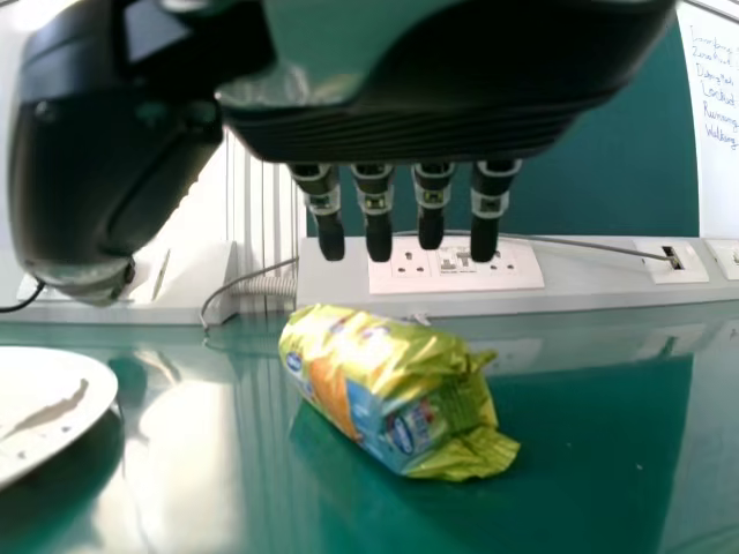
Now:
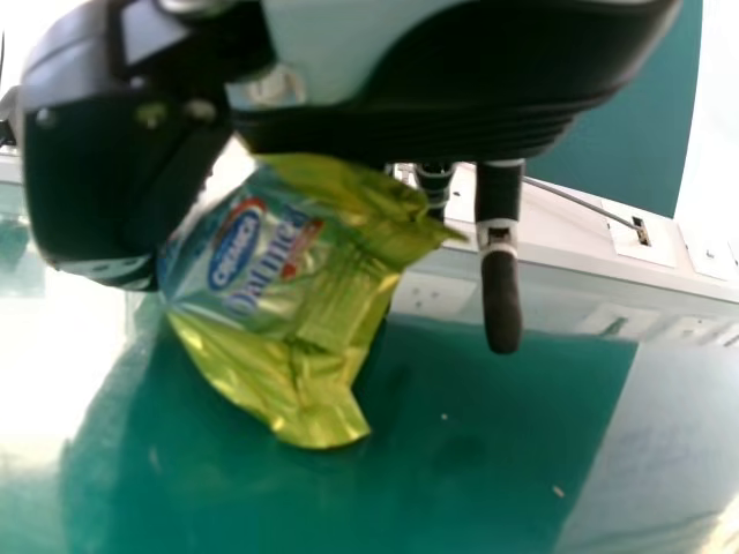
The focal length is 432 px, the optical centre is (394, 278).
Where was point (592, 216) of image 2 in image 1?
[627, 258]
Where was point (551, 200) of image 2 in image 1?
[589, 251]
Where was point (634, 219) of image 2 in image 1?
[664, 249]
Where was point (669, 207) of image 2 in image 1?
[692, 229]
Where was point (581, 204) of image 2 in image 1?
[616, 248]
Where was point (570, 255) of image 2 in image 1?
[617, 296]
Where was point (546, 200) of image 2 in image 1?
[586, 253]
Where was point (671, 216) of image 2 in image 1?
[696, 235]
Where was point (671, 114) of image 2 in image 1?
[674, 144]
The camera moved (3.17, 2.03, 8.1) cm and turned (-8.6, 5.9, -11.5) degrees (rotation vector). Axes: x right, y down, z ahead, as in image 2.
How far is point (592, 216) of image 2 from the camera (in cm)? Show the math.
In image 1: (627, 258)
Lens distortion: too large to triangulate
Depth by eye ≈ 49.1 cm
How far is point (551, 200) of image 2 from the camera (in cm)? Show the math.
In image 1: (589, 251)
Lens distortion: too large to triangulate
Depth by eye ≈ 48.7 cm
